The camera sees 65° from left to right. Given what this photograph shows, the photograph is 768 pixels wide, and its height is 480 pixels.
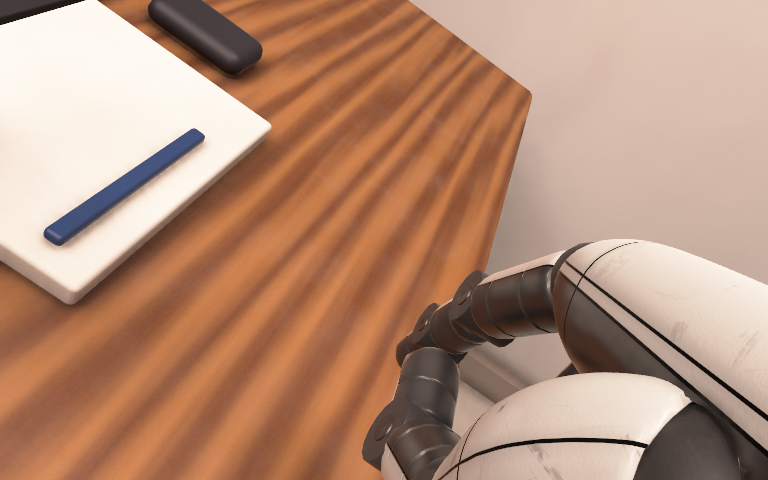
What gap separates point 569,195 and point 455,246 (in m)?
0.761

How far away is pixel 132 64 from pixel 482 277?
36.4cm

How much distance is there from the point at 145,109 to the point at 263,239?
128 mm

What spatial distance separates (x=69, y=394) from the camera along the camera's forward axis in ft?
0.980

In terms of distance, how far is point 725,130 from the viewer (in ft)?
3.592

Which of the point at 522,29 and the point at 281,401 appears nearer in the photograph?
the point at 281,401

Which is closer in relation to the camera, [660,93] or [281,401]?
[281,401]

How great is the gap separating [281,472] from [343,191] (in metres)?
0.263

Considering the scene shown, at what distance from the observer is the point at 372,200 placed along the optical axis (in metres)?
0.544

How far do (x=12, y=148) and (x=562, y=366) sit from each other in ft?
4.492

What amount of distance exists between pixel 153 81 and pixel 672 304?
440 mm

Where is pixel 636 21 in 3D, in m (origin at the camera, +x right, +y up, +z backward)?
(0.439, 0.380, -1.044)

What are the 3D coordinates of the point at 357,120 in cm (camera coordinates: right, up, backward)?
(-2.8, 12.4, -62.3)

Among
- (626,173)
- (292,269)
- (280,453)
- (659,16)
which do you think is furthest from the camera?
(626,173)

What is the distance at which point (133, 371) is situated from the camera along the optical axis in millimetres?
323

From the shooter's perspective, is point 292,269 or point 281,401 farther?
point 292,269

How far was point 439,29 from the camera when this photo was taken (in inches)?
37.04

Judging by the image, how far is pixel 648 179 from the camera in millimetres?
1184

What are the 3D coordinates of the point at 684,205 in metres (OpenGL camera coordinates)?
(0.596, 0.068, -1.190)

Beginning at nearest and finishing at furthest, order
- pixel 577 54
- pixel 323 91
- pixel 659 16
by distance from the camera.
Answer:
1. pixel 323 91
2. pixel 659 16
3. pixel 577 54

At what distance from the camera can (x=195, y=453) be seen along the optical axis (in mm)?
312

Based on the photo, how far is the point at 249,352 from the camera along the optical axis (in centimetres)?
37.0

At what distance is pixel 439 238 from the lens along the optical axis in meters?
0.560
